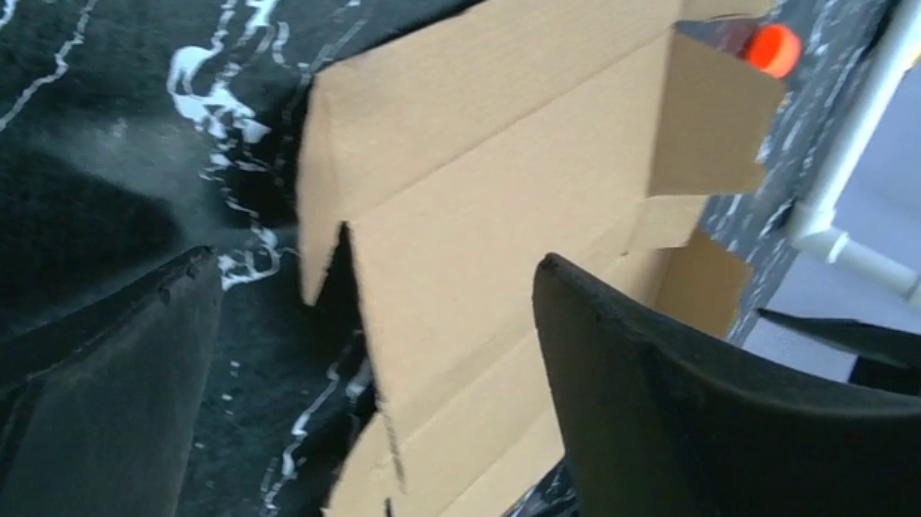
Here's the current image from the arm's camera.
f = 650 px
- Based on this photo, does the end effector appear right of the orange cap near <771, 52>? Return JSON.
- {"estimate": false}
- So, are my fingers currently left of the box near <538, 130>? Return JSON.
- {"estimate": true}
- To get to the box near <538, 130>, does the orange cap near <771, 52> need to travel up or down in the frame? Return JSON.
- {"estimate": "down"}
